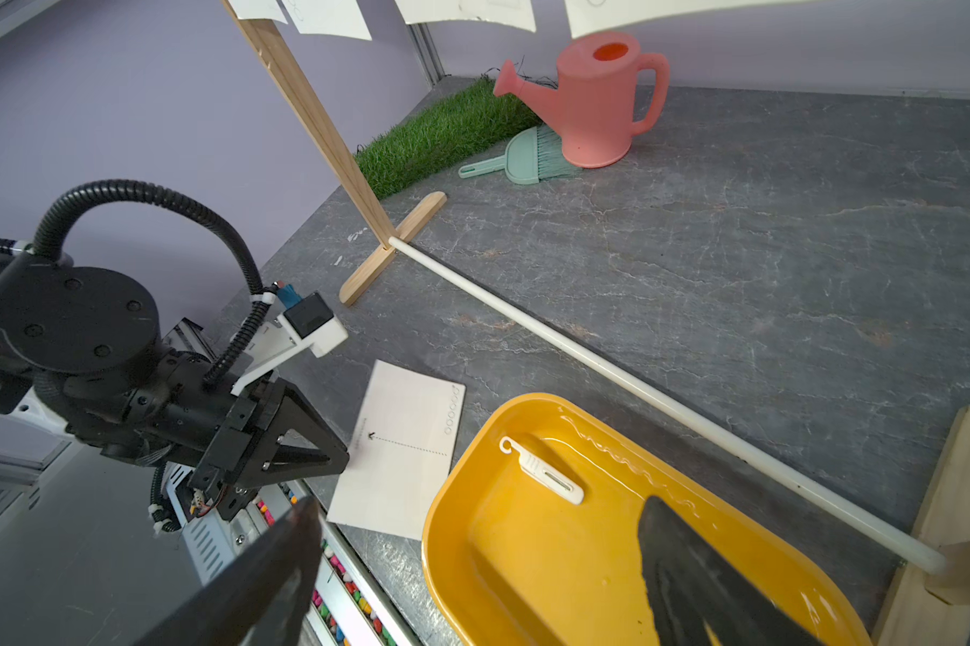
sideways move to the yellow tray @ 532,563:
4.5 centimetres right.
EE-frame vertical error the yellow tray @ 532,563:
21.3 centimetres down.
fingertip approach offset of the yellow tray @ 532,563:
11.7 centimetres.
